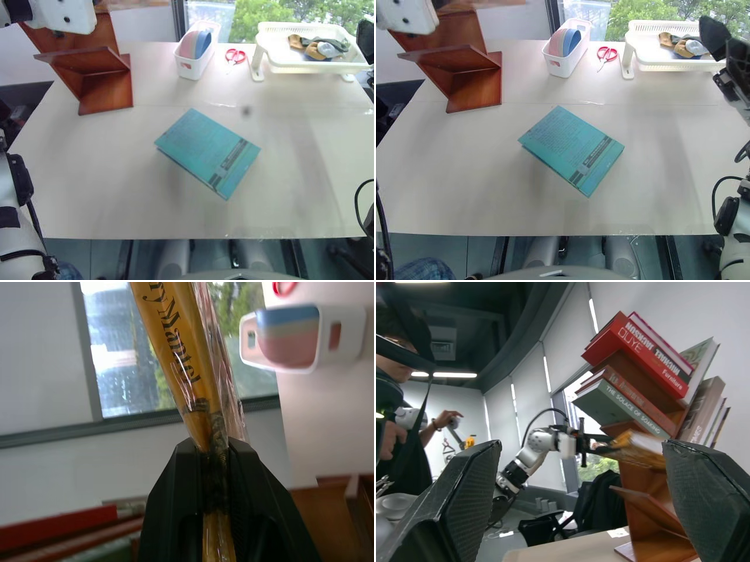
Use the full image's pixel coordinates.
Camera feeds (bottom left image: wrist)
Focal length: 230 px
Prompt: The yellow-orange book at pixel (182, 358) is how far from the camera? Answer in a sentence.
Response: The yellow-orange book at pixel (182, 358) lies at roughly 73 mm from the camera.

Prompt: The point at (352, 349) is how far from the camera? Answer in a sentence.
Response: The point at (352, 349) lies at roughly 313 mm from the camera.

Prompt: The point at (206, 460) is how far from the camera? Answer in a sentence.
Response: The point at (206, 460) lies at roughly 79 mm from the camera.

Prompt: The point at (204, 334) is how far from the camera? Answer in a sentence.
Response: The point at (204, 334) lies at roughly 75 mm from the camera.

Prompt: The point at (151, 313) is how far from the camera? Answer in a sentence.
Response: The point at (151, 313) lies at roughly 71 mm from the camera.

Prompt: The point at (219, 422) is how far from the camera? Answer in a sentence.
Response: The point at (219, 422) lies at roughly 78 mm from the camera.

